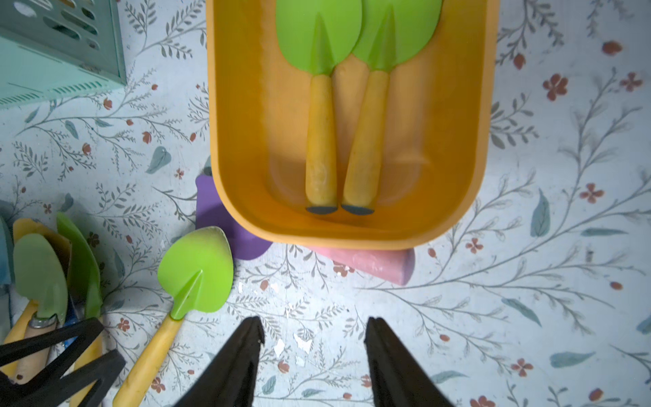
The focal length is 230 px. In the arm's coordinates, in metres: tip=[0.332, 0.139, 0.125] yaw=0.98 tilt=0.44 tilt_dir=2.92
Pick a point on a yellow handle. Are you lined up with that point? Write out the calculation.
Yellow handle: at (365, 163)
Where the gripper would land: (338, 251)
Gap right in the image ≈ 0.021 m
Gap up in the image ≈ 0.072 m
Image right, in the arm's axes = (cos(yaw), sin(yaw)) = (cos(0.98), sin(0.98)) = (0.557, 0.830)
Image up, in the arm's axes = (-sin(yaw), cos(yaw)) = (-0.830, 0.557)
Move = gap right · image right + gap up · image up = 0.021 · (0.557, 0.830) + 0.072 · (-0.830, 0.557) = (-0.048, 0.058) m
New position = tip + move = (0.332, 0.139) + (-0.048, 0.058) = (0.284, 0.197) m
Distance to move = √((-0.048)² + 0.058²) = 0.075 m
Lined up (within 0.02 m)? 0.075 ≥ 0.02, so no
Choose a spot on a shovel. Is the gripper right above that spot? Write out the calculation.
Shovel: at (195, 269)
Where the gripper would land: (338, 251)
Gap right in the image ≈ -0.142 m
Gap up in the image ≈ -0.022 m
Image right, in the arm's axes = (cos(yaw), sin(yaw)) = (cos(0.98), sin(0.98)) = (0.557, 0.830)
Image up, in the arm's axes = (-sin(yaw), cos(yaw)) = (-0.830, 0.557)
Move = gap right · image right + gap up · image up = -0.142 · (0.557, 0.830) + (-0.022) · (-0.830, 0.557) = (-0.061, -0.130) m
New position = tip + move = (0.332, 0.139) + (-0.061, -0.130) = (0.271, 0.009) m
Distance to move = √((-0.061)² + (-0.130)²) = 0.144 m
Lined up (within 0.02 m)? 0.144 ≥ 0.02, so no
